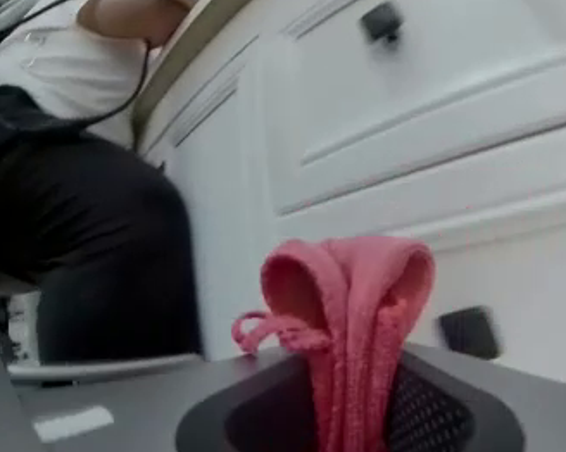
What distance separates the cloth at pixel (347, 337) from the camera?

~7.8 centimeters

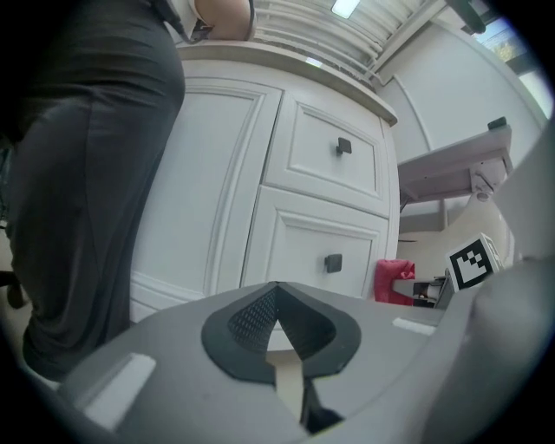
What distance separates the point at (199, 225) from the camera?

~16.6 centimeters

